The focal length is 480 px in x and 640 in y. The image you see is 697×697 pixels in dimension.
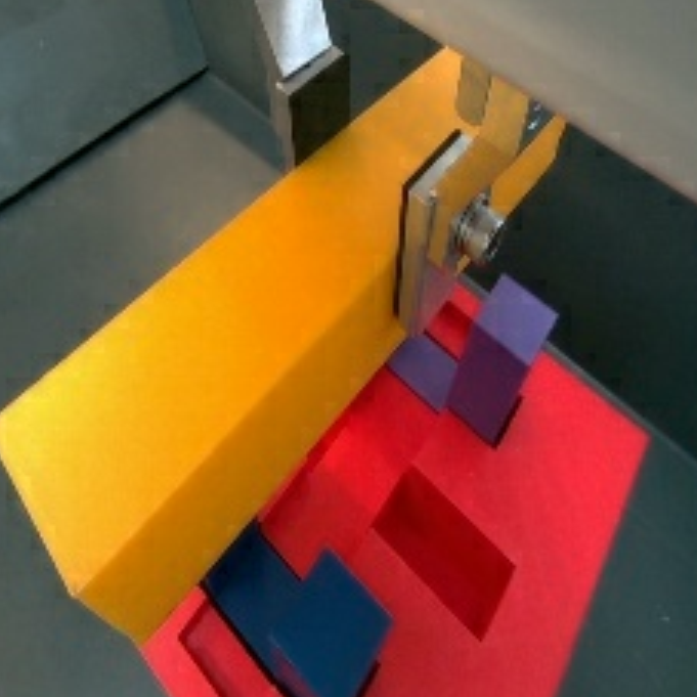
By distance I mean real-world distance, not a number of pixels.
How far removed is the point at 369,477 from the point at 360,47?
0.784 feet

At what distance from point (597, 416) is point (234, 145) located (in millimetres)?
339

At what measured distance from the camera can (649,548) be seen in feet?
0.97

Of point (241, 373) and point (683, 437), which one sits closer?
point (241, 373)

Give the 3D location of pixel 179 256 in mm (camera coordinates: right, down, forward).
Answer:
(-132, -54, 372)

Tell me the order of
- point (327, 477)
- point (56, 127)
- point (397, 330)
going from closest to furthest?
point (397, 330) < point (327, 477) < point (56, 127)

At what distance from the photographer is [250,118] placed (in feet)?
1.50

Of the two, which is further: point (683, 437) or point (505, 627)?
point (683, 437)

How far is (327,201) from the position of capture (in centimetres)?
12.9

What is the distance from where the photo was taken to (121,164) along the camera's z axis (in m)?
0.41

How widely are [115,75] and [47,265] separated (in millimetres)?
155

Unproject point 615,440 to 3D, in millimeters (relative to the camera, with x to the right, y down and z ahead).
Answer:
(146, 38, 262)

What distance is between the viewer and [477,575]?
0.26 m

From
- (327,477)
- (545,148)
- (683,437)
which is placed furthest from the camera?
(683,437)

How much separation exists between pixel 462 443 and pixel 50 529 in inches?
8.06

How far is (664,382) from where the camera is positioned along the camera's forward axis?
12.46 inches

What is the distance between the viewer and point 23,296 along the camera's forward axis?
0.34m

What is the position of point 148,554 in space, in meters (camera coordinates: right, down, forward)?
(-0.039, 0.030, 0.093)

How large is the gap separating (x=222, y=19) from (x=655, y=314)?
1.299 ft

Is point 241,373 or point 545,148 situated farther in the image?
point 545,148

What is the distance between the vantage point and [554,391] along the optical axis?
274 mm

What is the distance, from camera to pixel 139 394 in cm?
9.9

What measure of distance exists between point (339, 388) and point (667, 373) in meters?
0.28
